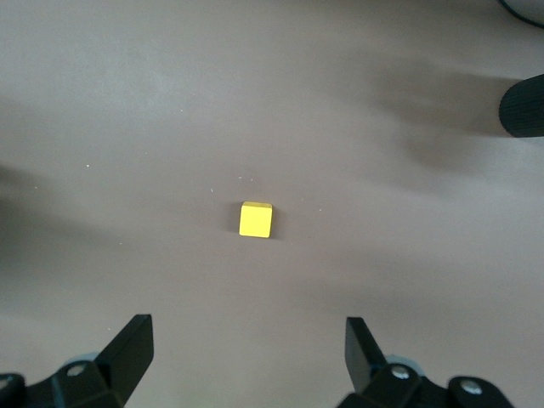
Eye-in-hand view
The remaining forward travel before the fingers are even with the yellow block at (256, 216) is 0.372 m.
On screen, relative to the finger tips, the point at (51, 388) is lower.
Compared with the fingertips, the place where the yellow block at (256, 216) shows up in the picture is higher.
